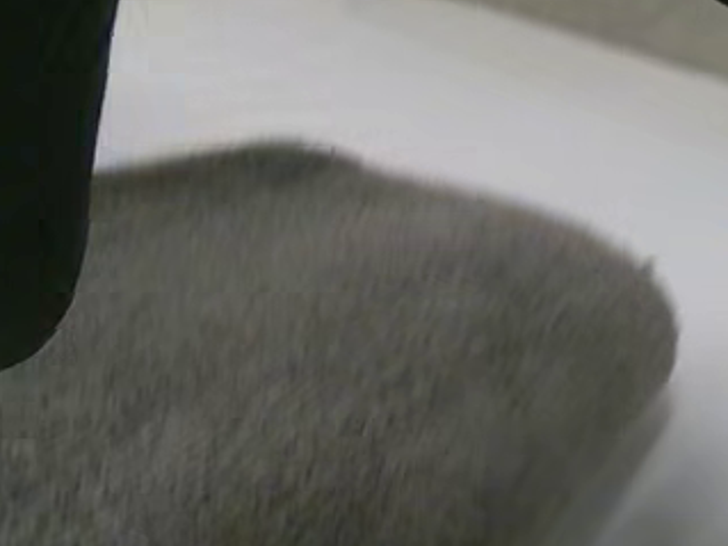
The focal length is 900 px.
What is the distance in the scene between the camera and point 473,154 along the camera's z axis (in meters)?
0.486

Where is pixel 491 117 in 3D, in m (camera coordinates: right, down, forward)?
(0.077, -0.093, 0.531)

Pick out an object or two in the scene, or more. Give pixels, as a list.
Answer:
- towel (206, 487)

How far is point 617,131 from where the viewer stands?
0.533 m

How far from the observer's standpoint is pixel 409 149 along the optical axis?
19.03 inches

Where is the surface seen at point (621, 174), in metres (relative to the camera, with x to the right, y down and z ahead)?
(0.140, -0.053, 0.477)

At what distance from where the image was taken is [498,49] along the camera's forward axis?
2.159 ft

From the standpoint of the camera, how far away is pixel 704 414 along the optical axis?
0.295 meters

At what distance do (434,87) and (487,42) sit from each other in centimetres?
12.3

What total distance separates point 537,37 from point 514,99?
0.165 metres

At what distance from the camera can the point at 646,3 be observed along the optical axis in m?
0.709

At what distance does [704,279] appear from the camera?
0.378 metres

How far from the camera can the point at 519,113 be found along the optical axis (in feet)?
1.787
